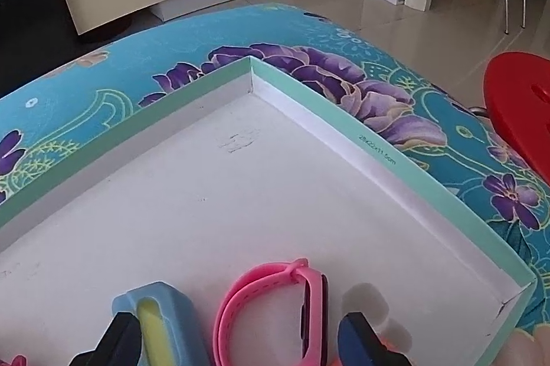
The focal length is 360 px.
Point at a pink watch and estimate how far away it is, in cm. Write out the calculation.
Pixel: (269, 276)
Edge pixels: (213, 328), (326, 329)
Apparent size = sqrt((326 - 213)^2 + (329 - 328)^2) = 113 px
Physical size: about 4.9 cm
Depth = focal length * physical size / apparent size = 360 * 4.9 / 113 = 15.6 cm
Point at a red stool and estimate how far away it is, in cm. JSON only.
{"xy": [532, 95], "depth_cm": 26.0}
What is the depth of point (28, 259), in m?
0.20
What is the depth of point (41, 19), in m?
0.89
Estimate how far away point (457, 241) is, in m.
0.17
